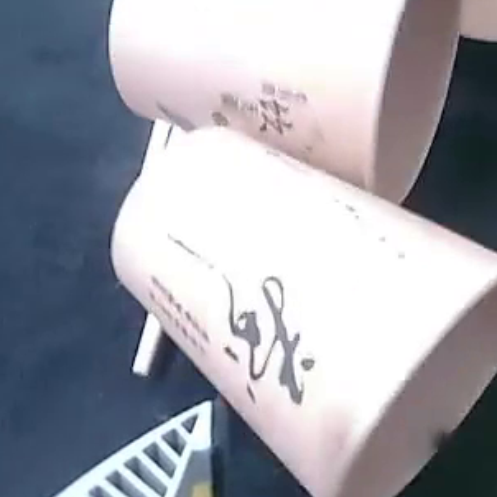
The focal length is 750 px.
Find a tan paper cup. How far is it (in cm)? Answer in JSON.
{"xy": [351, 325], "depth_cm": 14.2}
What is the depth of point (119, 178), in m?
0.26
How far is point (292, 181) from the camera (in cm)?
16.7
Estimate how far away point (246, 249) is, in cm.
16.0
